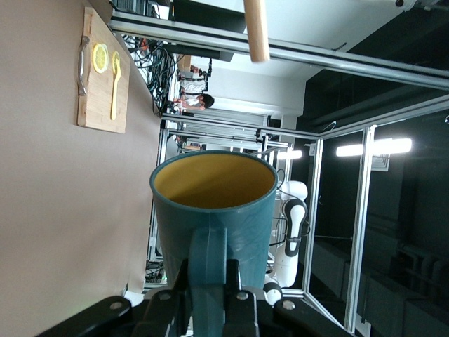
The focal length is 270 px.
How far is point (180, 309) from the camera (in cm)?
12.1
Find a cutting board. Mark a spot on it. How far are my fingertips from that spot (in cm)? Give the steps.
Where the fingertips would meet: at (209, 274), depth ≈ 16.4 cm
Cutting board: at (95, 103), depth ≈ 60.5 cm
Ahead = object depth − fingertip depth = 60.5 − 16.4 = 44.1 cm
Right of the fingertips ≈ -28.3 cm
Down from the fingertips ≈ -21.4 cm
Total distance = √(ahead² + right² + down²) = √(44.1² + (-28.3)² + (-21.4)²) = 56.6 cm
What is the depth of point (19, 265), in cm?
40.3
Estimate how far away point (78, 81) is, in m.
0.536
